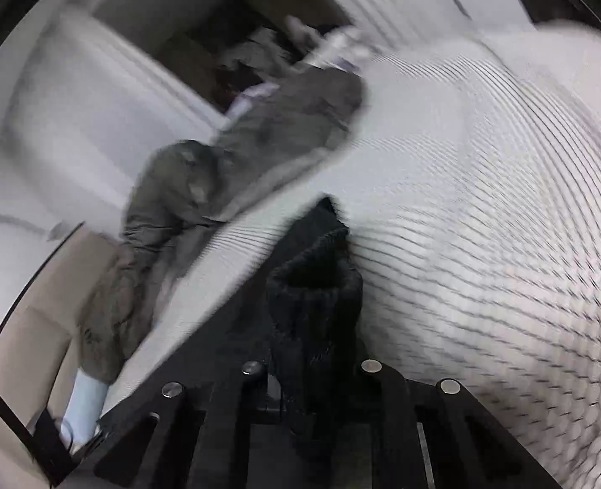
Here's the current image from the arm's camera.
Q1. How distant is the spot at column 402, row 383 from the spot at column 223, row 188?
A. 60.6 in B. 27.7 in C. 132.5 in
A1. B. 27.7 in

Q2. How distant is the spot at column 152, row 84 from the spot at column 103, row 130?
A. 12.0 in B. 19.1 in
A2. B. 19.1 in

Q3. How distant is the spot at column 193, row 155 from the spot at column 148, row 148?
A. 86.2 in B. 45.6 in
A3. B. 45.6 in

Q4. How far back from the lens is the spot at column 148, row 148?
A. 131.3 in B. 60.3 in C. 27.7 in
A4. B. 60.3 in

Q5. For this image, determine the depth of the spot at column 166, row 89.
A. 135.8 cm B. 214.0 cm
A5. A. 135.8 cm

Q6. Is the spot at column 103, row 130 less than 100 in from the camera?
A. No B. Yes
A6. B. Yes

